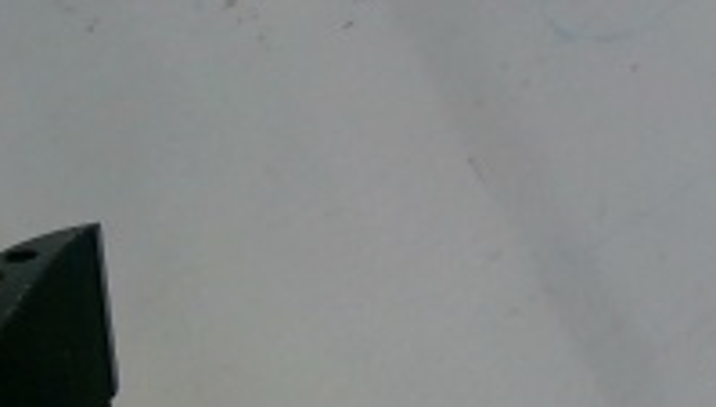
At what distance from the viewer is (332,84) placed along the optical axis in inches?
14.31

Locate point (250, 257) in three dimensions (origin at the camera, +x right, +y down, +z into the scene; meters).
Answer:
(-0.051, 0.025, 0.366)

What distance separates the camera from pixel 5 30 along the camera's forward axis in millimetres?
372

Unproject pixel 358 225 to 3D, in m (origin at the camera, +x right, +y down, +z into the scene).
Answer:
(0.000, 0.010, 0.364)

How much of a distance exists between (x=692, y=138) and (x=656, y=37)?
48mm

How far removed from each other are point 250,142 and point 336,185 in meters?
0.045

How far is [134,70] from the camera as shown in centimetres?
36.8

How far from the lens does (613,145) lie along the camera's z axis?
35.9 cm

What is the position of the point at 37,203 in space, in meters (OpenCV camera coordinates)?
(-0.154, 0.000, 0.372)

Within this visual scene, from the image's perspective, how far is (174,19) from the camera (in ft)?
1.205

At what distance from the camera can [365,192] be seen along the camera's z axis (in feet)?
1.192

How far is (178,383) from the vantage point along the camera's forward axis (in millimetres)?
369

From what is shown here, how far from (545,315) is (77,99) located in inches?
9.53

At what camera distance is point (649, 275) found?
1.177 ft

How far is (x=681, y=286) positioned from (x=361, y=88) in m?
0.172

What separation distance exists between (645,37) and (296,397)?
0.230m

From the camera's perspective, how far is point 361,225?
1.193 ft

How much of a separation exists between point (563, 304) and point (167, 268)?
18.5 cm
